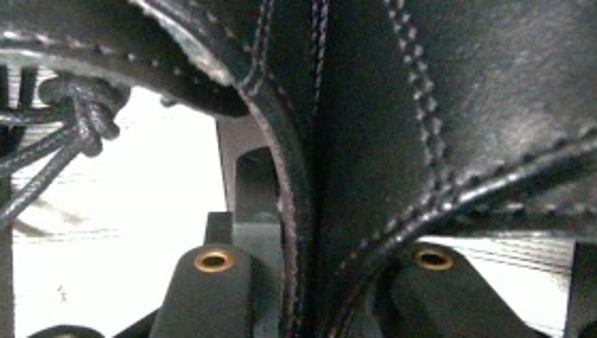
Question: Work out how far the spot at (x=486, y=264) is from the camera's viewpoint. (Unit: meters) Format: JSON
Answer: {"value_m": 0.186}

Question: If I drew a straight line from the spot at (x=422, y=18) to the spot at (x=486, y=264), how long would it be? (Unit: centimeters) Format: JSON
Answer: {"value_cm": 14.0}

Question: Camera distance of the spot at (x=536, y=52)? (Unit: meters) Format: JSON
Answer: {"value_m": 0.060}

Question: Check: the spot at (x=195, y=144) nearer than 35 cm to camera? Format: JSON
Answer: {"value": true}

